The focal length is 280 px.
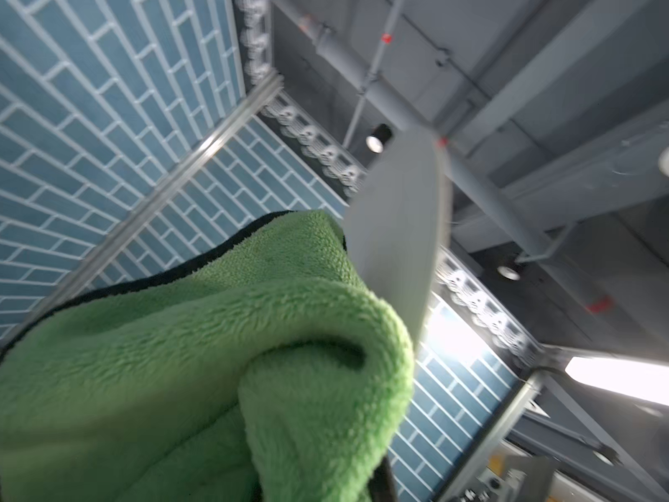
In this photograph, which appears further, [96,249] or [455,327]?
[455,327]

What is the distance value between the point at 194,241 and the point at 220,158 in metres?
0.227

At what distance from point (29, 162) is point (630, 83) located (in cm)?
271.0

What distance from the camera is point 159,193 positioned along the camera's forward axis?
26.77 inches

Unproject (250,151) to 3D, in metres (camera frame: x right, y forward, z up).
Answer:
(-0.241, 0.781, 0.260)

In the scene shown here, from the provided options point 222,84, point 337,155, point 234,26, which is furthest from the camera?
point 337,155

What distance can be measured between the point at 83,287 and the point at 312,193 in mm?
621

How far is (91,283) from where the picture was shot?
0.624 meters

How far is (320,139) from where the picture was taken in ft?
2.728

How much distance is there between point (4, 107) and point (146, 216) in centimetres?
36.1

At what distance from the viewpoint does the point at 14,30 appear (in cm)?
29.2

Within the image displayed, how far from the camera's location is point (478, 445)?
795 millimetres

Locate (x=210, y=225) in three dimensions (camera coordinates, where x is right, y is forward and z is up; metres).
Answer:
(-0.336, 0.723, 0.062)

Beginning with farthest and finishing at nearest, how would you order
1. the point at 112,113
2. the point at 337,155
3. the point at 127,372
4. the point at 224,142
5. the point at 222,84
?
the point at 337,155
the point at 224,142
the point at 222,84
the point at 112,113
the point at 127,372

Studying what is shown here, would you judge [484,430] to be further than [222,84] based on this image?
Yes

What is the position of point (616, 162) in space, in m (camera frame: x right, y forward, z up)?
(1.560, 1.808, 0.455)

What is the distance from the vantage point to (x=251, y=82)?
74.7 cm

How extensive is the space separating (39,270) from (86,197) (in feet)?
0.616

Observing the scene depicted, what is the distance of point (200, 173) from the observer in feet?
2.420

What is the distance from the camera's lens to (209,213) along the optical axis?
2.386ft

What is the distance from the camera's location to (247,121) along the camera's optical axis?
78.8 centimetres

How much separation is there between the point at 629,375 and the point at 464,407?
35.2 centimetres

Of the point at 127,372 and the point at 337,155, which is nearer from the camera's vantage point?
the point at 127,372
